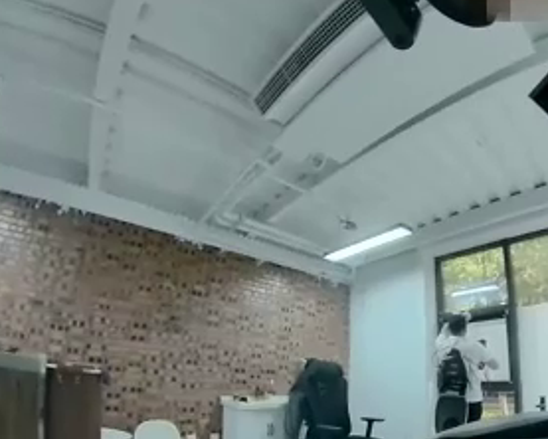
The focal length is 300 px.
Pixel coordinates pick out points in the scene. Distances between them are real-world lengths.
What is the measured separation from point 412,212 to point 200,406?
3.188 metres

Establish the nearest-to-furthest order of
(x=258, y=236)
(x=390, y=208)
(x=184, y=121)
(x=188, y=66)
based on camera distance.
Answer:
(x=188, y=66) → (x=184, y=121) → (x=390, y=208) → (x=258, y=236)

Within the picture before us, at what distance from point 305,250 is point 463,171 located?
7.350 feet

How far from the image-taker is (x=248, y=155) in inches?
114.60

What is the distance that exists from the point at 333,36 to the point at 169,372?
3.114 m

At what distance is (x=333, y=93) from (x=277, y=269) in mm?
2686

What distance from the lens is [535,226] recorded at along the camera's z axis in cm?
244.0

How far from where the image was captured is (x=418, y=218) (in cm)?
331.0

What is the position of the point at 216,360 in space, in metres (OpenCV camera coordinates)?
(-0.707, 1.497, 3.181)

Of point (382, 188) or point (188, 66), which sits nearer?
point (188, 66)

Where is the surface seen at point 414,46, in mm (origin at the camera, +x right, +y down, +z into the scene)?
(603, -891, 1348)

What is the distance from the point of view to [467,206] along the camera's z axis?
286.7 centimetres

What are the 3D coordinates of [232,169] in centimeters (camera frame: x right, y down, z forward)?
(-40.2, -48.5, 312.1)

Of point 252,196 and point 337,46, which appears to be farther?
point 252,196

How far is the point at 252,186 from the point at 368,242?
52.07 inches

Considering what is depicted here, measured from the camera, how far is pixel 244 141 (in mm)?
2752

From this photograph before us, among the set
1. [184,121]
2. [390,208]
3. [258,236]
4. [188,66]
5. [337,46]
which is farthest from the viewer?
[258,236]

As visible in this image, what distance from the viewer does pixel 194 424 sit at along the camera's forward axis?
278.4cm

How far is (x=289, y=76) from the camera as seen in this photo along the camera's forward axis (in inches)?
68.19

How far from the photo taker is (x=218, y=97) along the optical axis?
93.71 inches

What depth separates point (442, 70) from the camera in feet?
4.606

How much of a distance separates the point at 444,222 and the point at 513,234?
0.843m

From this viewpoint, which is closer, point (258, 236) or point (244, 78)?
point (244, 78)
